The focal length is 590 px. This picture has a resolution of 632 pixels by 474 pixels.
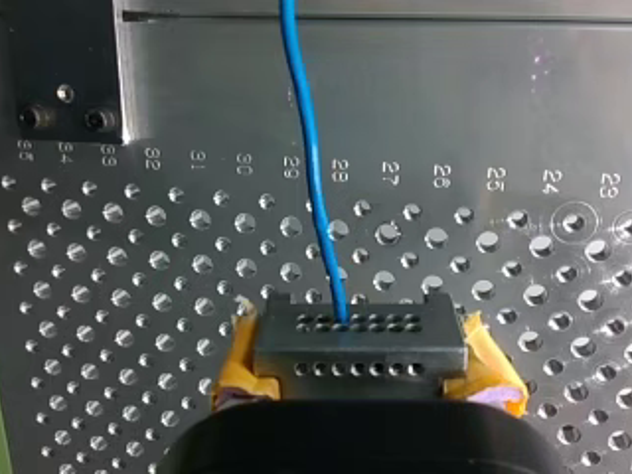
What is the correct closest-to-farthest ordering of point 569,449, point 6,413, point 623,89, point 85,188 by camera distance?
point 623,89
point 569,449
point 85,188
point 6,413

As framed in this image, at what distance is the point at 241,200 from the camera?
0.816 ft

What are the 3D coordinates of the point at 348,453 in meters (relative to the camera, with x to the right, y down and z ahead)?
(0.004, 0.028, 0.076)

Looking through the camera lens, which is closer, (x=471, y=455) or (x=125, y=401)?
(x=471, y=455)

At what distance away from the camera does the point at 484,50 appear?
0.691 feet

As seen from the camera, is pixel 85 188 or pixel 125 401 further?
pixel 125 401

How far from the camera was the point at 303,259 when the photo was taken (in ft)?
0.817

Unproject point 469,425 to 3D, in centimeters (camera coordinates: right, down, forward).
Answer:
(2.1, 2.5, 7.9)

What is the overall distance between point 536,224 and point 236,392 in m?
0.151

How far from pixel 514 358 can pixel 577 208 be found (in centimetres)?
6.6

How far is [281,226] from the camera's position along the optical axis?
248 millimetres

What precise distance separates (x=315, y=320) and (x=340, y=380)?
1.4 centimetres

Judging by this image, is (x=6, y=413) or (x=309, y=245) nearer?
(x=309, y=245)

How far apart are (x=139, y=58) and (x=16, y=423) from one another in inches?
7.81

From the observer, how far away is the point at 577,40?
0.665ft

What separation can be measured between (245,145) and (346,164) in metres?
0.042

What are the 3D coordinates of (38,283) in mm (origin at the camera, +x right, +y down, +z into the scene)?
(-129, 22, 284)

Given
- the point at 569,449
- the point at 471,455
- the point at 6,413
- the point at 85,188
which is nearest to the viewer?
the point at 471,455

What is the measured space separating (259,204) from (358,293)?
0.055 meters

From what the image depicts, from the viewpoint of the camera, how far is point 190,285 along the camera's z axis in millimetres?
266

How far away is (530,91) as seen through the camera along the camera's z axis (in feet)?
0.691

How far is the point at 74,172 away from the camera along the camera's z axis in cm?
26.4

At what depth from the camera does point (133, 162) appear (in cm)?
25.6
